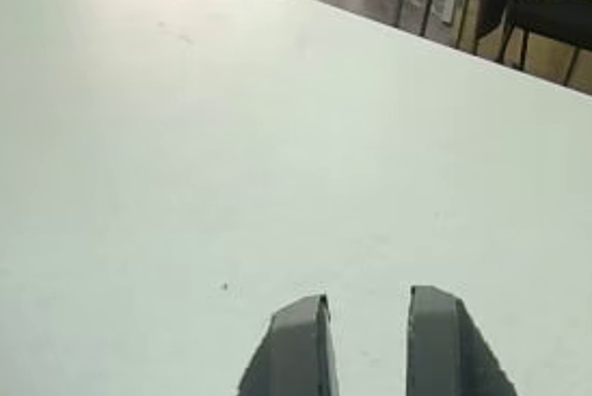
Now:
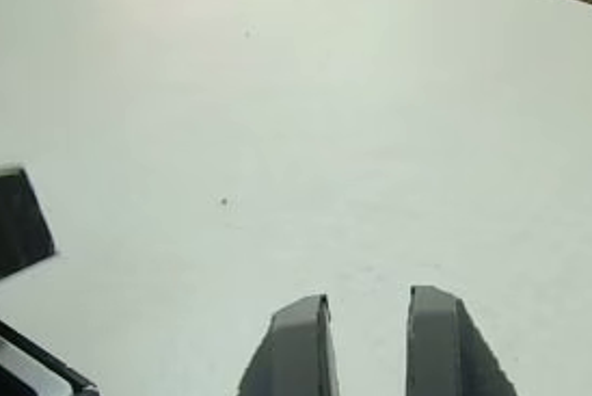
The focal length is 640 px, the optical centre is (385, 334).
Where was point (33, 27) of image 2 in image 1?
[38, 112]
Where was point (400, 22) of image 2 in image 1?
[388, 106]
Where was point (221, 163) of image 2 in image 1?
[219, 248]
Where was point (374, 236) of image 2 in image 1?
[367, 321]
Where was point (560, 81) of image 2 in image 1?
[540, 163]
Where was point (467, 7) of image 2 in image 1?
[451, 91]
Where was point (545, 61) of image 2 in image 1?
[525, 144]
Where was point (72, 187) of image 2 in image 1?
[76, 274]
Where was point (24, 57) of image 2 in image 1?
[30, 143]
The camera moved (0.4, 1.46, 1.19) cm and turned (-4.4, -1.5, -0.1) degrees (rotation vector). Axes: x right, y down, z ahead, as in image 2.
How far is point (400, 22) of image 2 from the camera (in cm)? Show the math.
Same point in image 1: (388, 106)
Lens distortion: small
Corrected for the turn = (388, 106) rotated by (4.4, 1.5, 0.1) degrees = (406, 49)
Shift in y = 49 - 22 = 27 px
Pixels from centre = 49 - 334 = -285 px
Depth = (focal length * move down - pixels from centre * move ahead) / shift = (640 * 1.46 - (-285) * 1.19) / 27 = (934.4 - (-339.15)) / 27 = 1273.55 / 27 = 47.2 cm
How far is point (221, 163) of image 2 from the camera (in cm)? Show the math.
Same point in image 1: (219, 248)
Lens distortion: small
Corrected for the turn = (219, 248) rotated by (4.4, 1.5, 0.1) degrees = (235, 198)
Shift in y = 198 - 163 = 35 px
Pixels from centre = 198 - 334 = -136 px
Depth = (focal length * move down - pixels from centre * move ahead) / shift = (640 * 1.46 - (-136) * 1.19) / 35 = (934.4 - (-161.84)) / 35 = 1096.24 / 35 = 31.3 cm
